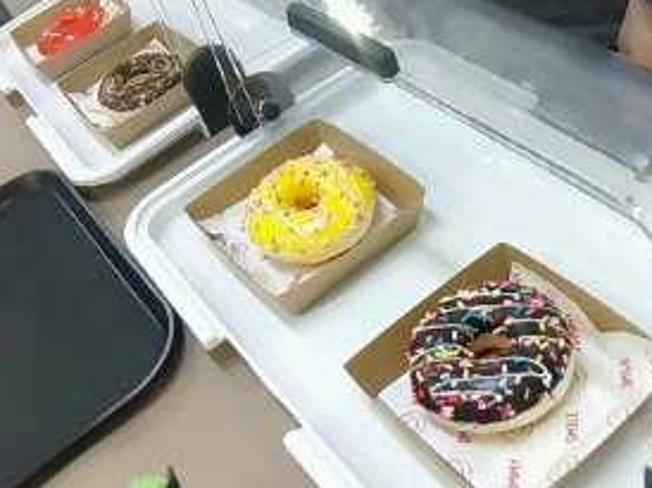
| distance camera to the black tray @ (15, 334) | 63.6 cm |
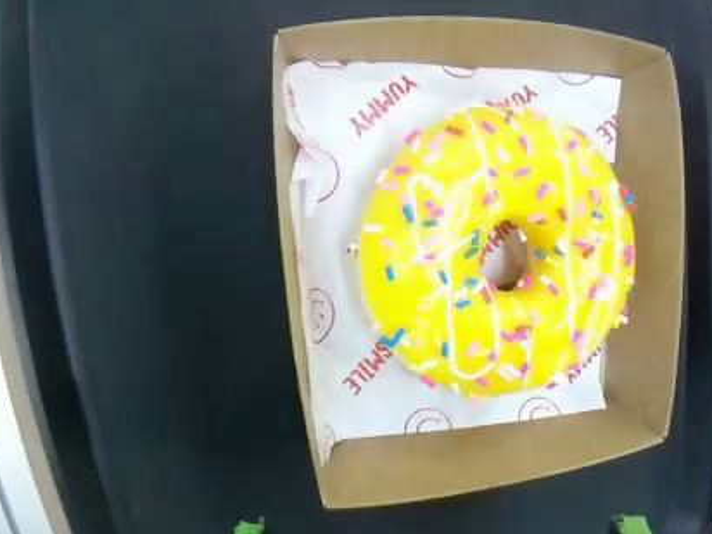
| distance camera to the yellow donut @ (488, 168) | 17.4 cm |
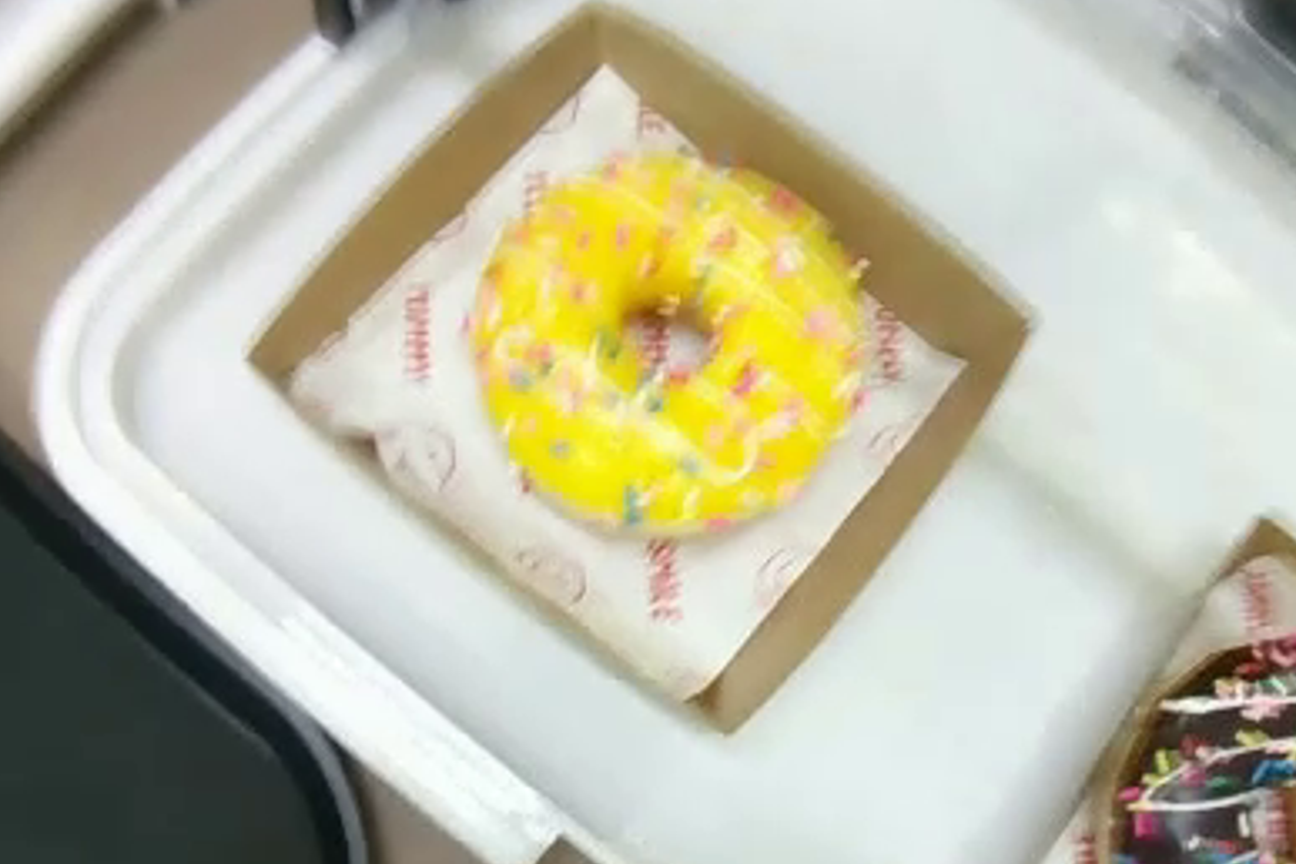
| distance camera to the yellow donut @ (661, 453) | 26.2 cm |
